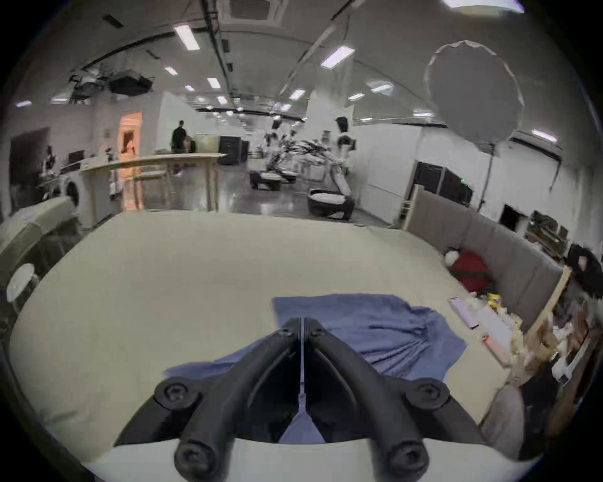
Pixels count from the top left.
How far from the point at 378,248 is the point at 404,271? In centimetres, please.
20.8 centimetres.
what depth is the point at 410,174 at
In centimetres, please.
232.4 centimetres.
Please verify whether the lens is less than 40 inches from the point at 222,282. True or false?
True.
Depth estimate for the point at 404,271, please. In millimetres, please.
676 millimetres.
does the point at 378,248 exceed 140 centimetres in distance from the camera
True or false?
False.
